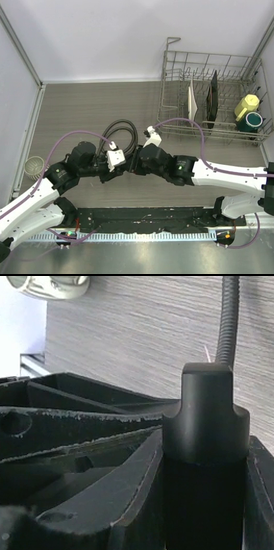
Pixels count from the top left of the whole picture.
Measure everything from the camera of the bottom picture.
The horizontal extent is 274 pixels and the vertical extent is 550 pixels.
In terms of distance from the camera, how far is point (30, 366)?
25.90 inches

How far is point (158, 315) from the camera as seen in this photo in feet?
1.32

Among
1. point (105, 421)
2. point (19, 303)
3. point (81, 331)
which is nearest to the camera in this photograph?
point (105, 421)

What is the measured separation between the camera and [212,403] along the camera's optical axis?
10.5cm

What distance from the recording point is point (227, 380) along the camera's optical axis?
10.4 cm

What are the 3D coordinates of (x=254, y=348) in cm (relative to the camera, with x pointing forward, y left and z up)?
(31.5, -9.4, 5.2)

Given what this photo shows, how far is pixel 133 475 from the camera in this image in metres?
0.11

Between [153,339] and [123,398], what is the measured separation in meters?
0.24

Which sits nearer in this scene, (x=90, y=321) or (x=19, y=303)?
(x=90, y=321)

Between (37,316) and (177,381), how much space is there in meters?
0.34

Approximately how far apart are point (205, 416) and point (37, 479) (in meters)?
0.09

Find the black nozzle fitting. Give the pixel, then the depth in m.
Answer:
(206, 472), 0.110 m

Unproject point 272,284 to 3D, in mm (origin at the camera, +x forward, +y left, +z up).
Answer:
(293, -102, 97)

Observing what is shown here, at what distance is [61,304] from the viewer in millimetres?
559

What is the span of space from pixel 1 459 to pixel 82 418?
28 mm

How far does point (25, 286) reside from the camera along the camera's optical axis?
0.46 metres

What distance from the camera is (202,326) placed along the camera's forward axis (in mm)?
358

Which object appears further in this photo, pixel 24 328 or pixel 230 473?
pixel 24 328
